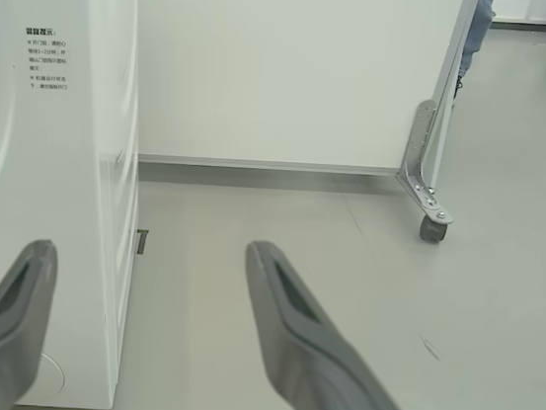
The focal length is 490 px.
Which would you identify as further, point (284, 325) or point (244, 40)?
point (244, 40)

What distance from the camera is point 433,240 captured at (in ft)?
3.274

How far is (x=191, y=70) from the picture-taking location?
915 mm

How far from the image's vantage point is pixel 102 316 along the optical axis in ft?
1.448

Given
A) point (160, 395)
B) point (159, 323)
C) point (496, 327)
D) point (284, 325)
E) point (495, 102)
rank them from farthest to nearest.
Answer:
point (495, 102)
point (496, 327)
point (159, 323)
point (160, 395)
point (284, 325)

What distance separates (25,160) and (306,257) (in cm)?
61.4

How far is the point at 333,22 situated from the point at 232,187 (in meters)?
0.381

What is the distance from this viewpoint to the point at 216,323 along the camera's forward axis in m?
0.713

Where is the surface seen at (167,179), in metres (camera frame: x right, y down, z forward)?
(-0.242, -0.062, 1.113)

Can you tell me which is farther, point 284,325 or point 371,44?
point 371,44

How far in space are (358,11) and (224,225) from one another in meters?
0.431

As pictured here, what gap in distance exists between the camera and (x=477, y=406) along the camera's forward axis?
26.03 inches

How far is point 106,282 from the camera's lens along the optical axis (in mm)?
426

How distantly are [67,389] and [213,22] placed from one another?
66.7 cm

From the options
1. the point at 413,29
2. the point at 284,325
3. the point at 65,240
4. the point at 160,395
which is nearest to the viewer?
the point at 284,325

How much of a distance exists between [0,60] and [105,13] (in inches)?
3.56

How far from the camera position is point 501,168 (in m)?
1.356

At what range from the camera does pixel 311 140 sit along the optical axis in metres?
1.024

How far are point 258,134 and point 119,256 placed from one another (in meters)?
0.515

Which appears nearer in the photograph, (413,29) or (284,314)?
(284,314)

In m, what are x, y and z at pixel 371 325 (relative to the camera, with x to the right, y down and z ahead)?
(0.140, 0.179, 0.764)

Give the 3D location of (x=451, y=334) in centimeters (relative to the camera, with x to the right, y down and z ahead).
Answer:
(25.0, 18.9, 77.7)

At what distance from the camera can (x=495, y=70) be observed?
7.489ft
